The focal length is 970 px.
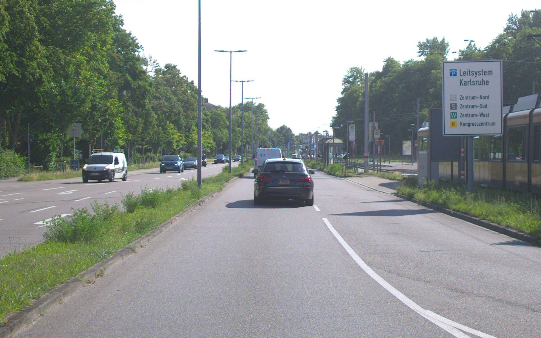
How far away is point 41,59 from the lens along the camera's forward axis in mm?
61775

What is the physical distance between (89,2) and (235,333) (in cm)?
6640

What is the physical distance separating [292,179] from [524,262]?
14.5 meters

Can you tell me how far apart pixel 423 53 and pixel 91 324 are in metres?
23.5

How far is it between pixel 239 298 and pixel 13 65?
166 ft

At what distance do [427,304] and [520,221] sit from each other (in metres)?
11.0

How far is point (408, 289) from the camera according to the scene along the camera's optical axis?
440 inches

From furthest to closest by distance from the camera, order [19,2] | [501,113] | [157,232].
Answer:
[19,2], [501,113], [157,232]

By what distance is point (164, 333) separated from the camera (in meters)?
8.29

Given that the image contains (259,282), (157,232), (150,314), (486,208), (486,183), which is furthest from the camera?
(486,183)

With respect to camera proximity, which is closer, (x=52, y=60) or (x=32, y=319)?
(x=32, y=319)

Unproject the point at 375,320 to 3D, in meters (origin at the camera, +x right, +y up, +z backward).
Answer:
(0.99, -1.43, -8.96)

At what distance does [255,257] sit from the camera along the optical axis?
14.6 metres

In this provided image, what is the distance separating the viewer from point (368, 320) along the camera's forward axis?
8.96m

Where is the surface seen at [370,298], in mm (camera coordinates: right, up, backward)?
(1092, -1428, -10406)

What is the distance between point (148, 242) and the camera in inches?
634

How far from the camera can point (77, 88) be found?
65.0 m

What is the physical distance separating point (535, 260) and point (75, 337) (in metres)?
8.70

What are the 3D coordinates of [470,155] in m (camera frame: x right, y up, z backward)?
(8.13, 0.38, -38.87)

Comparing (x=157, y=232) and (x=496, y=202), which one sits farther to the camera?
(x=496, y=202)

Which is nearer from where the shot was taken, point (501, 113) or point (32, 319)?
point (32, 319)

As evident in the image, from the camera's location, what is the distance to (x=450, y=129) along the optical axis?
3076cm

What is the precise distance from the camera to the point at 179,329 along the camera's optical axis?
331 inches
